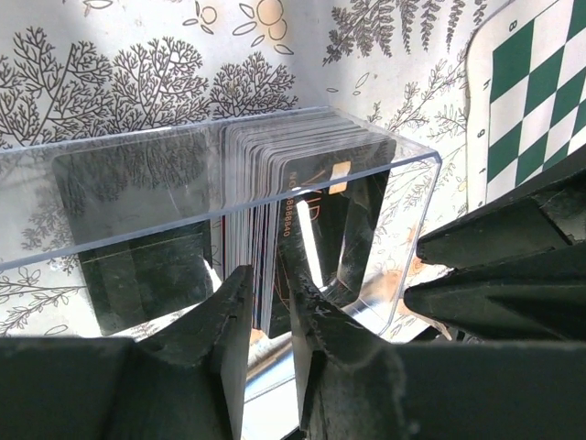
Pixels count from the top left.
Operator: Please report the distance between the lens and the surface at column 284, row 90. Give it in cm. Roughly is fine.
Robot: About 17cm from the camera.
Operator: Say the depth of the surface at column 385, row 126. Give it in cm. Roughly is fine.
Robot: About 21cm.
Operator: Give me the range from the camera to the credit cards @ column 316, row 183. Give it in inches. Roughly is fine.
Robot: The credit cards @ column 316, row 183 sits about 5in away.
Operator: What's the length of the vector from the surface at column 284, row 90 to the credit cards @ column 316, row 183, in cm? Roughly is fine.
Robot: It comes to 6cm.
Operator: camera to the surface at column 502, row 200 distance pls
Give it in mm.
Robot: Looks like 156mm.
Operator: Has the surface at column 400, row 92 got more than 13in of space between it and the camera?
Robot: No
